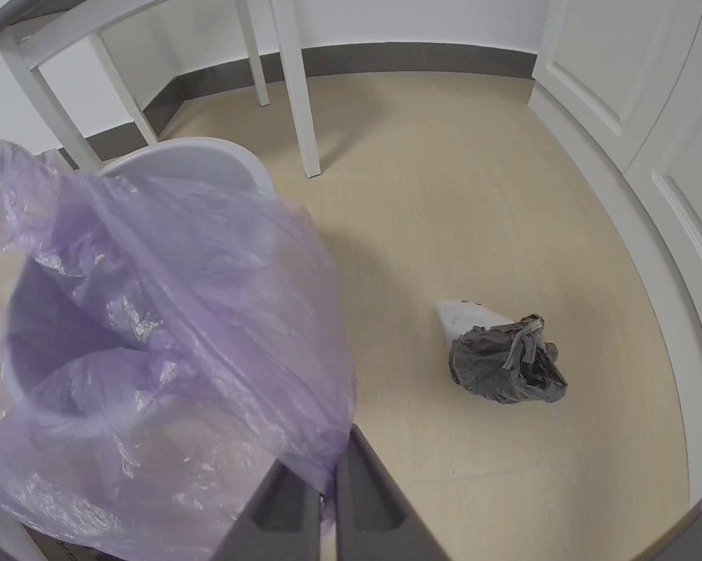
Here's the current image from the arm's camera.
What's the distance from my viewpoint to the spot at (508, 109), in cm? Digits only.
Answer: 64.0
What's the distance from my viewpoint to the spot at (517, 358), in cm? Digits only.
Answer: 18.6
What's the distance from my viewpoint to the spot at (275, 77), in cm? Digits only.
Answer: 75.1
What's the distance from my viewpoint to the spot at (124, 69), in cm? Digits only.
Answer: 45.9
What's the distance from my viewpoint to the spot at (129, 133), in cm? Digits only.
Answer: 57.3
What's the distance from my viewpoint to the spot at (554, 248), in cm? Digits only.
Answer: 41.8
